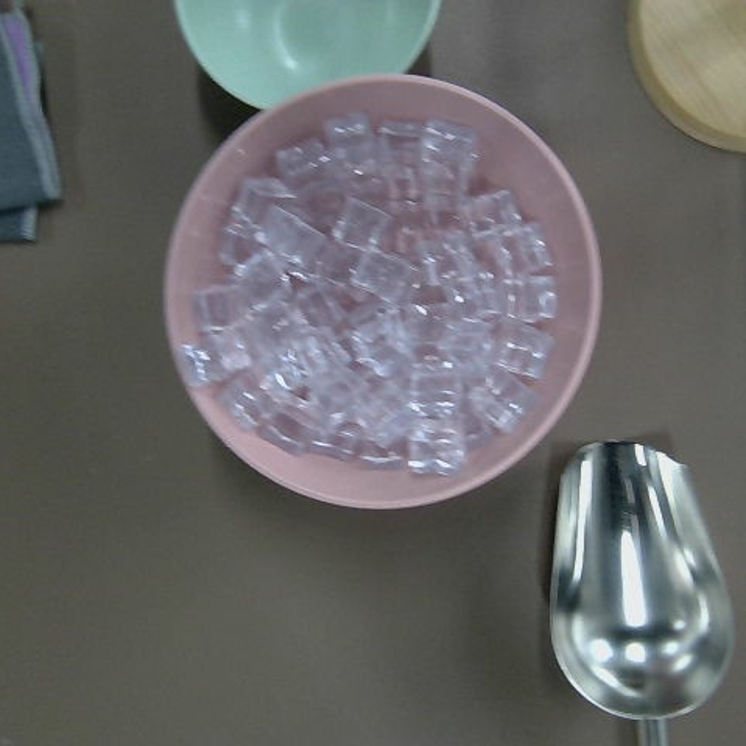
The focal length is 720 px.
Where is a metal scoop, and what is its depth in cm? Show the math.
Position in the image: (643, 623)
Edges: (552, 594), (726, 594)
Size in pixels = 726 − 552 = 174 px
True size ≈ 9.5 cm
Depth = focal length × true size ÷ size in pixels = 720 × 9.5 ÷ 174 = 39.3 cm
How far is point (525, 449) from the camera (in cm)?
33.3
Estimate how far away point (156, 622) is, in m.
0.445
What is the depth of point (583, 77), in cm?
41.3
